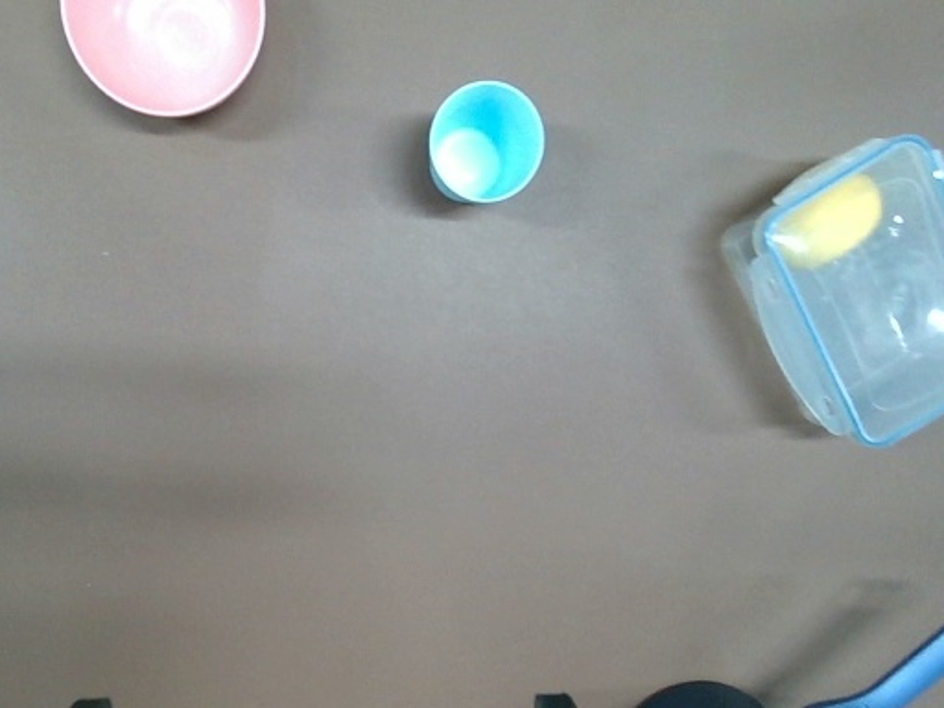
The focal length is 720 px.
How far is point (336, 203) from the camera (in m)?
0.56
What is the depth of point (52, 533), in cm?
59.9
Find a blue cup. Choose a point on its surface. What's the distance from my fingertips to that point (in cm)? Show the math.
Where the fingertips would meet: pixel (328, 705), depth ≈ 16.4 cm
Blue cup: pixel (487, 139), depth ≈ 55.0 cm
Forward = object depth − fingertip depth = 55.0 − 16.4 = 38.6 cm
Right of the fingertips ≈ 9.8 cm
Down from the fingertips ≈ -29.7 cm
Total distance = √(forward² + right² + down²) = √(38.6² + 9.8² + (-29.7)²) = 49.7 cm
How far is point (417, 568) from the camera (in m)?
0.62
